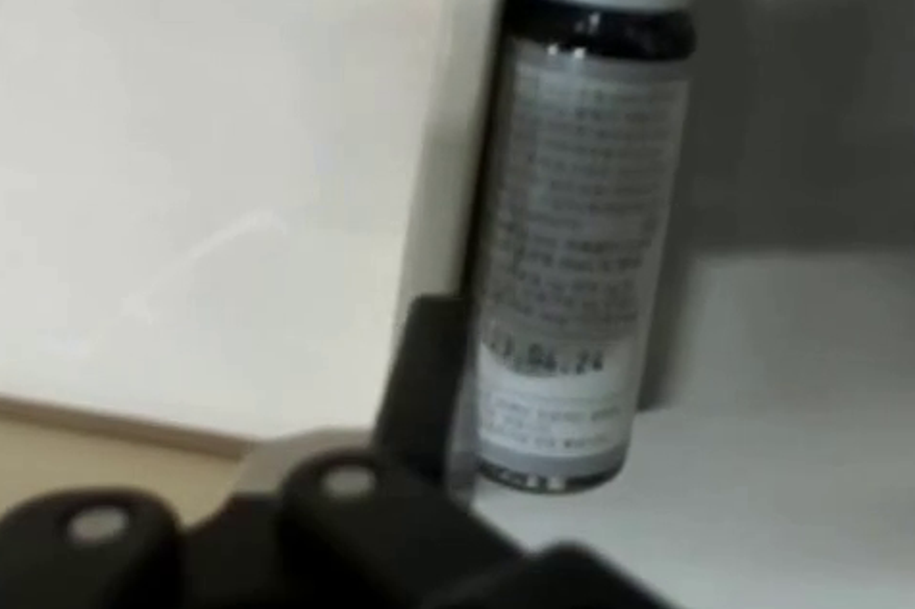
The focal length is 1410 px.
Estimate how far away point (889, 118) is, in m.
0.185
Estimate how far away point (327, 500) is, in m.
0.113
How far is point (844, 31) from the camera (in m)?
0.182
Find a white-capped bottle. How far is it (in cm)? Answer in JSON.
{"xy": [585, 145], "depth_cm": 16.7}
